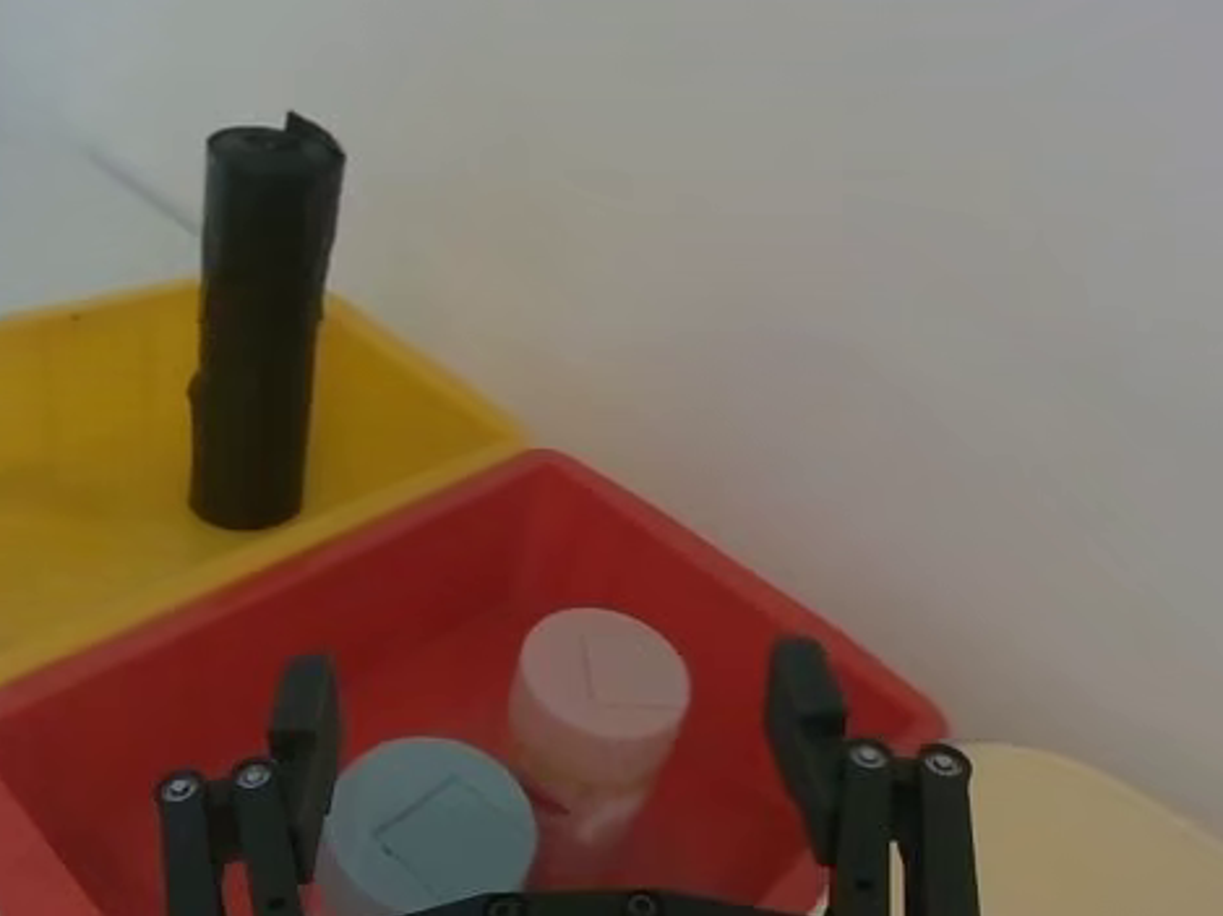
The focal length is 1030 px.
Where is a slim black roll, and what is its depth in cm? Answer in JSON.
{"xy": [275, 178], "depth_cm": 33.6}
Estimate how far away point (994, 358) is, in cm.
32.9
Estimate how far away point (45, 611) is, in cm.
36.7
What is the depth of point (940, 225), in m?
0.33
